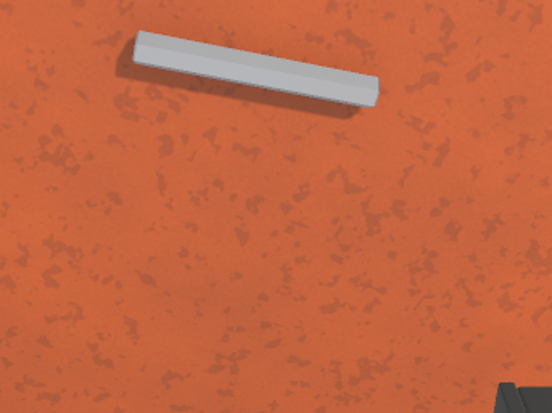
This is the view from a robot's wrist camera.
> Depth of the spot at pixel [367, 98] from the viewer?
16.8 cm.
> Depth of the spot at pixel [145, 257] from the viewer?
19.3 cm.
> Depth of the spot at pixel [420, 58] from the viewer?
17.0 cm.
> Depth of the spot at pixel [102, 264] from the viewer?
19.3 cm.
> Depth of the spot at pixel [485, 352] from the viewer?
21.3 cm.
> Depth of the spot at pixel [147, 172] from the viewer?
18.1 cm.
